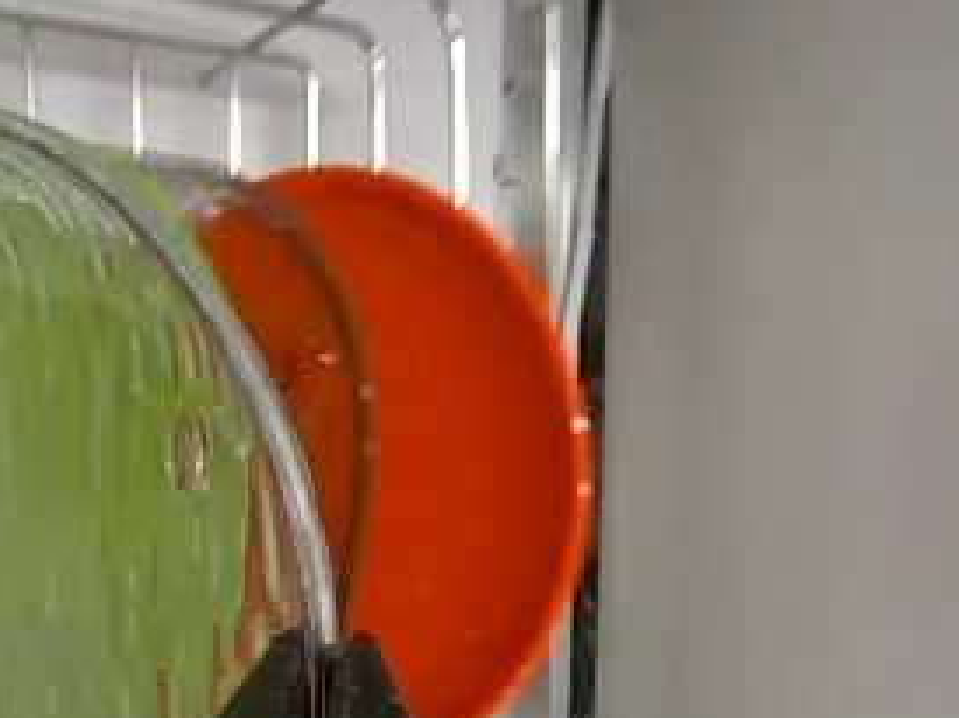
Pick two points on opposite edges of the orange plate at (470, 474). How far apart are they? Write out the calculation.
Actual span: about 12.6 cm
Opposite edges: (398, 175), (503, 704)
Span in pixels = sqrt((503 - 398)^2 + (704 - 175)^2) = 539 px
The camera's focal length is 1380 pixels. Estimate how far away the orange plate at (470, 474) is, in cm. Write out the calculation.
Distance = focal length * actual span / span in pixels = 1380 * 12.6 / 539 = 32.3 cm
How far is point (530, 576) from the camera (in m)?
0.312
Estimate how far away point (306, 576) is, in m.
0.154
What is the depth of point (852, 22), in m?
0.479
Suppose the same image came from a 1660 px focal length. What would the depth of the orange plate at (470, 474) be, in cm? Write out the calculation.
Distance = focal length * actual span / span in pixels = 1660 * 12.6 / 539 = 38.8 cm
